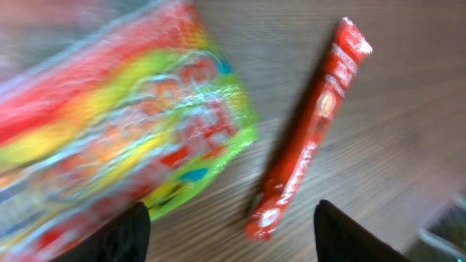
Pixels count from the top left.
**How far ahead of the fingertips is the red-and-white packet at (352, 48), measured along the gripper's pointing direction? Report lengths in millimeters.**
94 mm.

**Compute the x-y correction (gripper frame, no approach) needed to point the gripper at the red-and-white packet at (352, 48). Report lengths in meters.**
0.079 m right, 0.053 m up.

